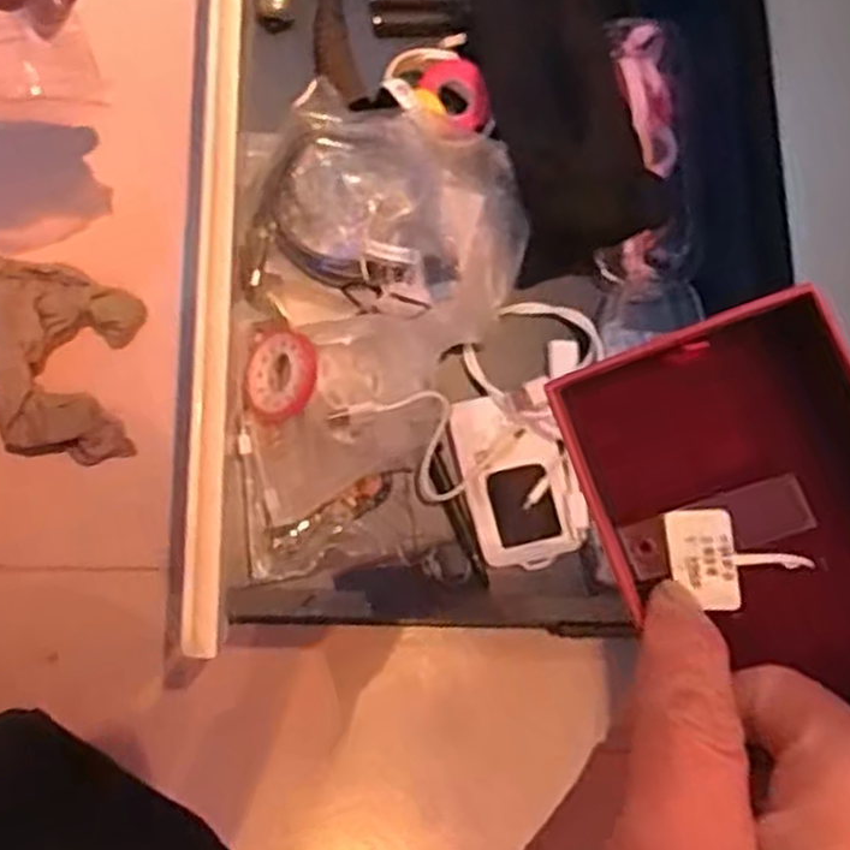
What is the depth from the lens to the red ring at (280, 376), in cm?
52.3
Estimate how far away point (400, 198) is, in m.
0.517
